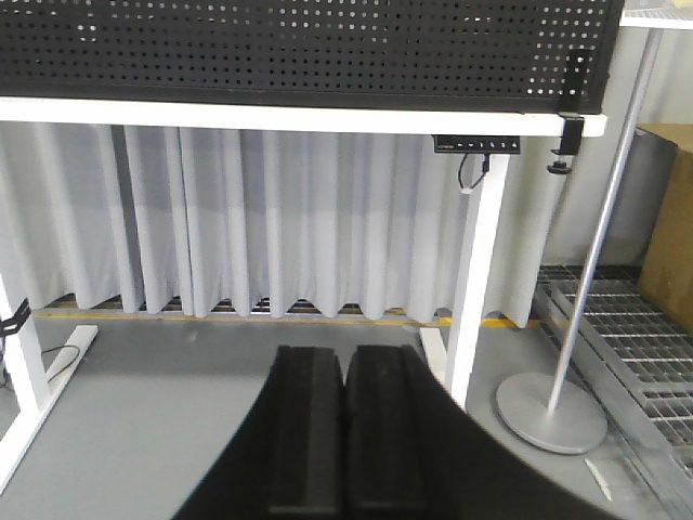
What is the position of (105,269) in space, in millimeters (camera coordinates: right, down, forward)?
(-773, 86, 1722)

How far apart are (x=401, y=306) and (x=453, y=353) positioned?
19.16 inches

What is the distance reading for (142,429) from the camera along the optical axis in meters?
1.351

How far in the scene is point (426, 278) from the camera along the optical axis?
1731 mm

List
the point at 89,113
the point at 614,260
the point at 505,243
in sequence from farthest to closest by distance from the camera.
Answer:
the point at 614,260 > the point at 505,243 > the point at 89,113

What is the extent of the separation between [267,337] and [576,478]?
0.941 m

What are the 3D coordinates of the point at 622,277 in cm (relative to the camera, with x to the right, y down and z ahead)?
(95.9, 12.4, 187.8)

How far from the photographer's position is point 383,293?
5.794 feet

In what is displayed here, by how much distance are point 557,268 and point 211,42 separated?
1.550 m

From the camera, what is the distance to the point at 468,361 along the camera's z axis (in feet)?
4.385

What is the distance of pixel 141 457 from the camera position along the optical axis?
1277 mm

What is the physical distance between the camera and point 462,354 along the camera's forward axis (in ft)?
4.367

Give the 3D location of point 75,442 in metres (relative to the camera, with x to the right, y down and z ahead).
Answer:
(-0.660, 0.487, 1.309)

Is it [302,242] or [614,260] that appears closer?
[302,242]

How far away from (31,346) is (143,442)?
1.171ft

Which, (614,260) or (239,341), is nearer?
(239,341)

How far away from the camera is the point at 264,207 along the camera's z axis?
1.630 m

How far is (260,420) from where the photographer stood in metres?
0.090

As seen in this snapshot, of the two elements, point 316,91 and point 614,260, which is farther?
point 614,260

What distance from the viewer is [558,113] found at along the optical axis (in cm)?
83.4

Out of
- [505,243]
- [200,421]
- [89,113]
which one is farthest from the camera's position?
[505,243]

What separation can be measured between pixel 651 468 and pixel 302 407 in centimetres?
145.1

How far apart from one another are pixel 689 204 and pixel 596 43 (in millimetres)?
882
